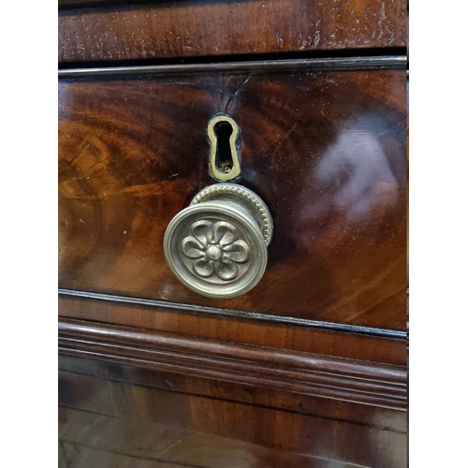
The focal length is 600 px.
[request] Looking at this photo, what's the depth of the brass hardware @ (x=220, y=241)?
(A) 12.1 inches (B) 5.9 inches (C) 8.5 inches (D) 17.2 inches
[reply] (C)
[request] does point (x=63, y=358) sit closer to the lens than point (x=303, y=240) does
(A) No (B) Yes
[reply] (A)
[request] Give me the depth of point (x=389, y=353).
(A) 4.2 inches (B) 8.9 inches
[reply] (B)
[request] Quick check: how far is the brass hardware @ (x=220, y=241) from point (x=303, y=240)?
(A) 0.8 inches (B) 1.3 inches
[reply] (B)
